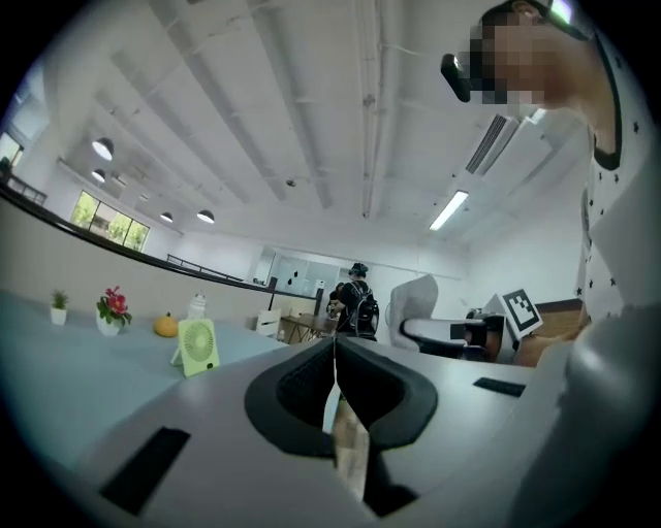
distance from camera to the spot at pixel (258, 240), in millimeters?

roughly 4489 millimeters

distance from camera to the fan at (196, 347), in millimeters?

roughly 321 millimeters

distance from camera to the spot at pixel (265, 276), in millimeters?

roughly 5394 millimeters

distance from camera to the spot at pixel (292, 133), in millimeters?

roughly 2268 millimeters

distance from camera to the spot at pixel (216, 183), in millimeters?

roughly 3698 millimeters

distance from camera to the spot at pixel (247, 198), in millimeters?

roughly 4602 millimeters

